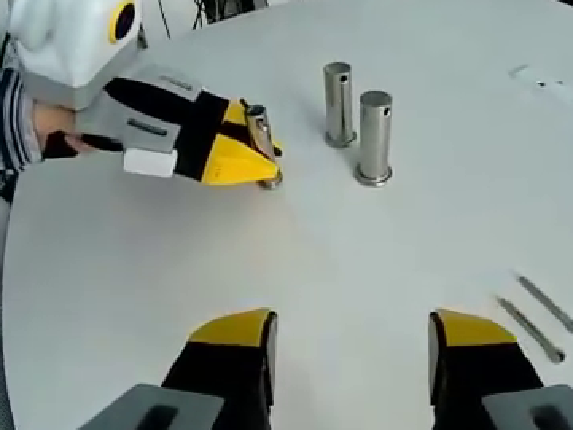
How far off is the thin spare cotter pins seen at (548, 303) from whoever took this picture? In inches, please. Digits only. 5.8
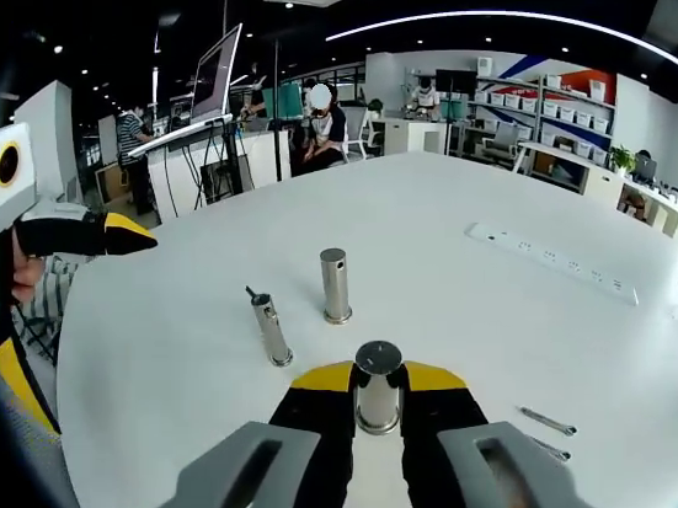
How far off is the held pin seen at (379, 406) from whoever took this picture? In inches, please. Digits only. 4.5
